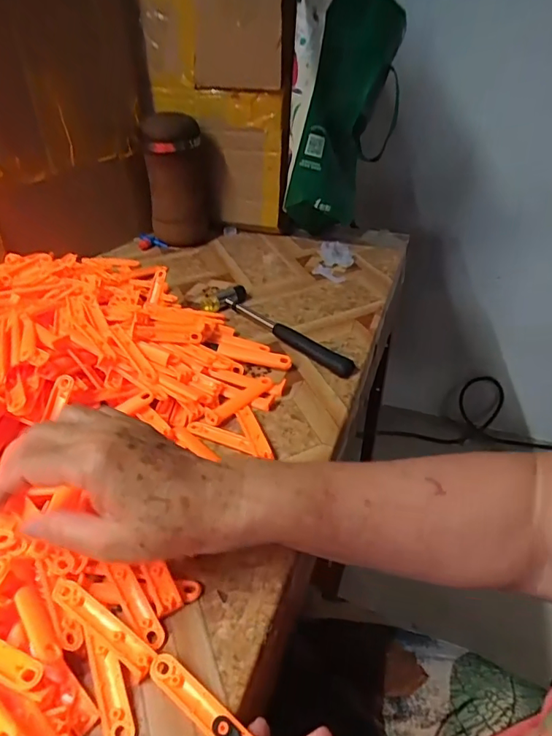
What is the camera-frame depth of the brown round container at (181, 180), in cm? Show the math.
Edges: (169, 112), (186, 247)
True span across the line of sight ≈ 22.2 cm
Apparent span = sqrt((186 - 169)^2 + (247 - 112)^2) = 136 px
Focal length ≈ 510 px
Depth = focal length * true span / apparent span = 510 * 22.2 / 136 = 83.2 cm
